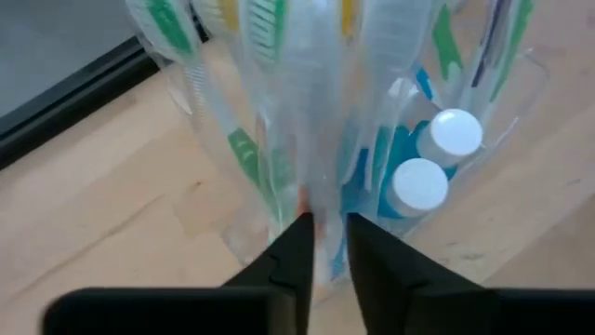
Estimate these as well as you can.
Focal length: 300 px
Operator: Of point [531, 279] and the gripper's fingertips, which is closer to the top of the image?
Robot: The gripper's fingertips are nearer the top of the image than point [531, 279].
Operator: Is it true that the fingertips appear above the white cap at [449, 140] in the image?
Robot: No.
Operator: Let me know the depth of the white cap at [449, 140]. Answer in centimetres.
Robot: I'd estimate 12.8 cm.
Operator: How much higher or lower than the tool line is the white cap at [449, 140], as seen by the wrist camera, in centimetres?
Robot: 2.3 cm up in the tool frame.
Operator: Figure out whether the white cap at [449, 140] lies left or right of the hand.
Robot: Right for the white cap at [449, 140].
